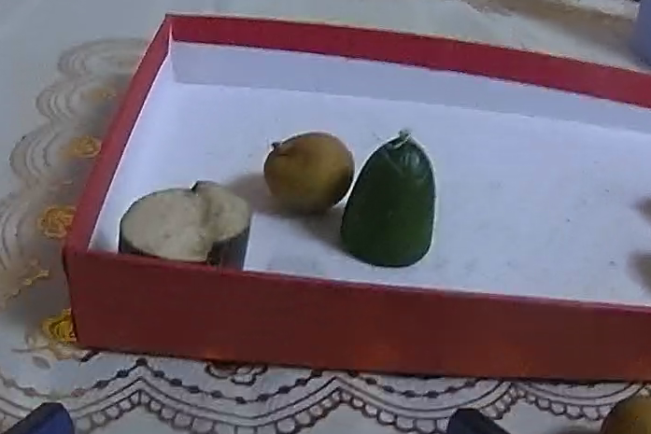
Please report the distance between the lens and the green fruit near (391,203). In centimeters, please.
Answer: 21.1 centimeters from the camera.
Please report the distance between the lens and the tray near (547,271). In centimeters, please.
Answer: 22.6 centimeters from the camera.
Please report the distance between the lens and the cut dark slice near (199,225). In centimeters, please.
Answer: 17.5 centimeters from the camera.
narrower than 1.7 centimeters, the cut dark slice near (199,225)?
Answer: no
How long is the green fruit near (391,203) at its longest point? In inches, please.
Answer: Best guess, 1.7 inches.
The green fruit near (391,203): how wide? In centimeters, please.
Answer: The green fruit near (391,203): about 2.6 centimeters.
